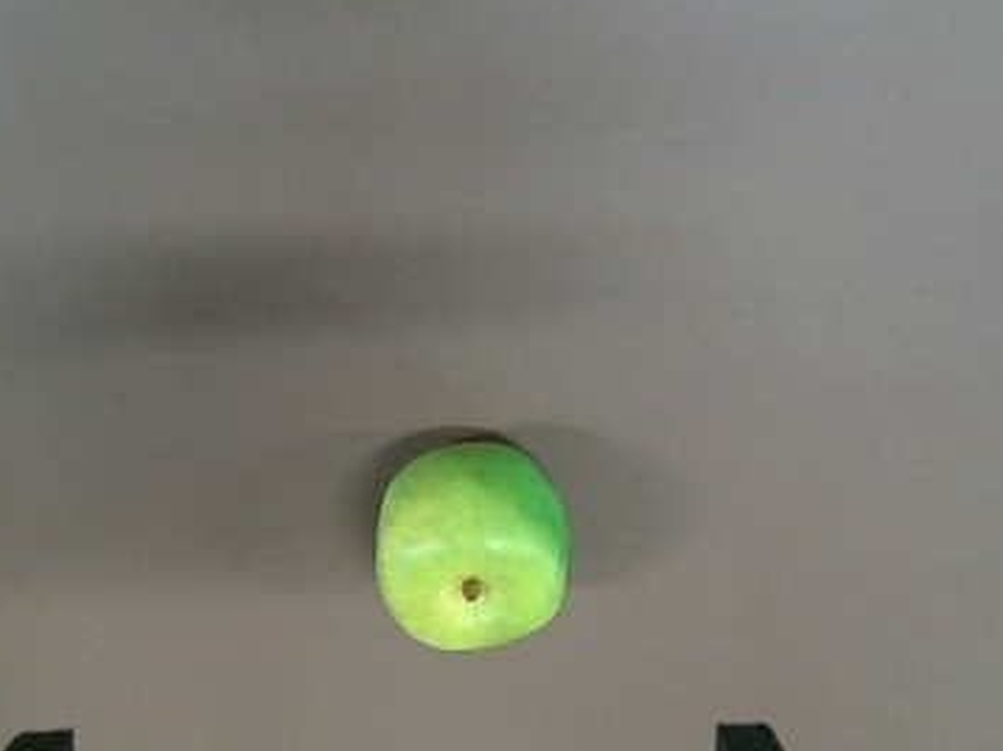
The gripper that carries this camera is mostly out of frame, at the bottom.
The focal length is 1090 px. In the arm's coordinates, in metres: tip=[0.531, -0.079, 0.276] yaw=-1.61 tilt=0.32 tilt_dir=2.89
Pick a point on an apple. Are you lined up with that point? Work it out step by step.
Apple: at (472, 536)
Going straight down, the gripper lands at: (480, 208)
Gap right in the image ≈ -0.002 m
Gap up in the image ≈ -0.109 m
Image right, in the arm's axes = (cos(yaw), sin(yaw)) = (cos(-1.61), sin(-1.61)) = (-0.039, -0.999)
Image up, in the arm's axes = (-sin(yaw), cos(yaw)) = (0.999, -0.039)
Move = gap right × image right + gap up × image up = -0.002 × (-0.039, -0.999) + (-0.109) × (0.999, -0.039) = (-0.109, 0.006) m
Target = tip + move = (0.531, -0.079) + (-0.109, 0.006) = (0.422, -0.073) m
Distance to move = √((-0.109)² + 0.006²) = 0.109 m
Lined up (within 0.02 m)? 0.109 ≥ 0.02, so no
